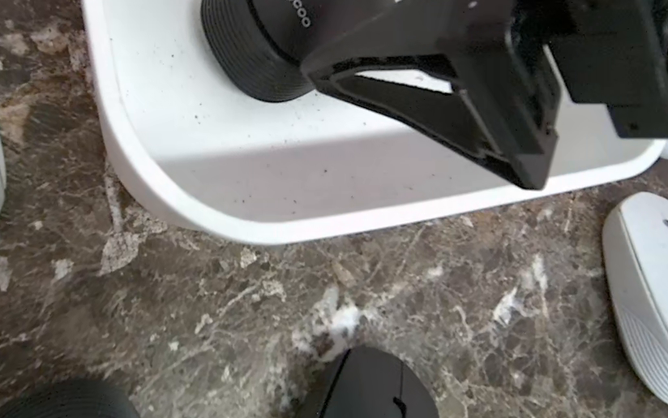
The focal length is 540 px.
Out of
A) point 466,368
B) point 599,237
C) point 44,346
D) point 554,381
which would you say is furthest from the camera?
point 599,237

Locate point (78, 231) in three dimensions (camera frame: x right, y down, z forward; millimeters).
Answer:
(-94, 8, 187)

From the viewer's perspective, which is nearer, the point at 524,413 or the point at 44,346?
the point at 44,346

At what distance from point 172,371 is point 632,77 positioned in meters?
0.163

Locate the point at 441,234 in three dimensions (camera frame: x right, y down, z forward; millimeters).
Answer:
(46, 10, 276)

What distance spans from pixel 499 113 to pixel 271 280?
11.6 centimetres

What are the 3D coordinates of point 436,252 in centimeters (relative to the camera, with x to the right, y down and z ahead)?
(4.4, 1.8, 27.3)

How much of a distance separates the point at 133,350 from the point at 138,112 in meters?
0.085

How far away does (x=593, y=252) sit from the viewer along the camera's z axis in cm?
32.7

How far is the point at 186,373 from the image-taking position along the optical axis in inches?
7.95

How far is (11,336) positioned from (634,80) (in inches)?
7.50

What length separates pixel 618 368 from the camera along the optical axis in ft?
1.051

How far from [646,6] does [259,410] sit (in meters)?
0.170

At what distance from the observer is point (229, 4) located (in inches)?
8.00

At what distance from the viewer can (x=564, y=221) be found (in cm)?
32.0

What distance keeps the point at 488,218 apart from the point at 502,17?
0.575ft

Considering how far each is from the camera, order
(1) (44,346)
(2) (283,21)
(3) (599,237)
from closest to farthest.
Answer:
(1) (44,346) < (2) (283,21) < (3) (599,237)

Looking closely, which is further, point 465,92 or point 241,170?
point 241,170

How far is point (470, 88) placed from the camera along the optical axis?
0.140 metres

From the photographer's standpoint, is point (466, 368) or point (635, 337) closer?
point (466, 368)

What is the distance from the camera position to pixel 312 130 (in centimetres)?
24.5

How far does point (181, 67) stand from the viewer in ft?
0.707

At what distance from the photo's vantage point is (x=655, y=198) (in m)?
0.337
